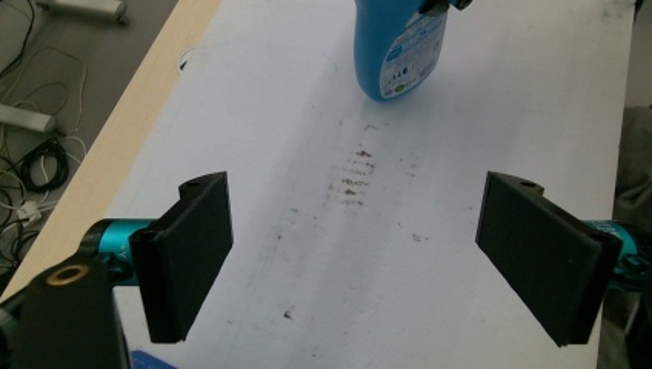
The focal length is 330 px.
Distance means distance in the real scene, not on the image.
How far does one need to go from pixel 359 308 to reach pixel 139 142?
0.345 m

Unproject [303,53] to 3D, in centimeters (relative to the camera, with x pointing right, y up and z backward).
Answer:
(-2.8, 16.6, -41.9)

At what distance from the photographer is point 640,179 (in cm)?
32.5

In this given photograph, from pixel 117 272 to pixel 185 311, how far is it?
0.67 inches

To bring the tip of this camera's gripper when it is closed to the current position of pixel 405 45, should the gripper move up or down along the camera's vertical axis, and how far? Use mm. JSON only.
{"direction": "up", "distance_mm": 138}

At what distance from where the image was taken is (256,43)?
435 millimetres

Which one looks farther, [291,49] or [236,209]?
[291,49]

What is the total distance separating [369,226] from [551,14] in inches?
13.05

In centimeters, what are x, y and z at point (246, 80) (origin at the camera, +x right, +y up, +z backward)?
(-10.0, 13.0, -41.8)

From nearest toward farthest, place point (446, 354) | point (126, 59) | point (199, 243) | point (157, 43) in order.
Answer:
1. point (199, 243)
2. point (446, 354)
3. point (157, 43)
4. point (126, 59)

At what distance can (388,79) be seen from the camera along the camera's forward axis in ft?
1.107

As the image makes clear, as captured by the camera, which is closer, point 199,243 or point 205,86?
point 199,243

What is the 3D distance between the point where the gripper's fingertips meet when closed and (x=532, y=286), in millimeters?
55

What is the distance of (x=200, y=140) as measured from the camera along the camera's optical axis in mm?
398

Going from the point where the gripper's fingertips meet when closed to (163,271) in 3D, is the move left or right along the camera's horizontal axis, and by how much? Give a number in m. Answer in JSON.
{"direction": "left", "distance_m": 0.043}

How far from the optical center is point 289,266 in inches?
13.13

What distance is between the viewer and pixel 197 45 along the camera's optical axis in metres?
0.449

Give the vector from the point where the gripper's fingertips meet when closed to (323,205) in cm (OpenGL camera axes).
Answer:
(-1.2, -1.4, -23.6)

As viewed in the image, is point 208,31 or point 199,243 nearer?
point 199,243

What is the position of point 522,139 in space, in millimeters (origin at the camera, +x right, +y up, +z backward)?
(203, 47, -344)

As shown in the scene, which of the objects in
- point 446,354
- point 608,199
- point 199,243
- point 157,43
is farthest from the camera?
point 157,43

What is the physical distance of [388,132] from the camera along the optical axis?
14.44 inches

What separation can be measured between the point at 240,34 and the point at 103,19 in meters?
1.393

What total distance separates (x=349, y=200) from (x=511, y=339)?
0.189m

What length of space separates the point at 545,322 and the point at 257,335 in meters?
0.287

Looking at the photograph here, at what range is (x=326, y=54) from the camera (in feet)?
1.357

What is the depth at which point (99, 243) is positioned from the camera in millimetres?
76
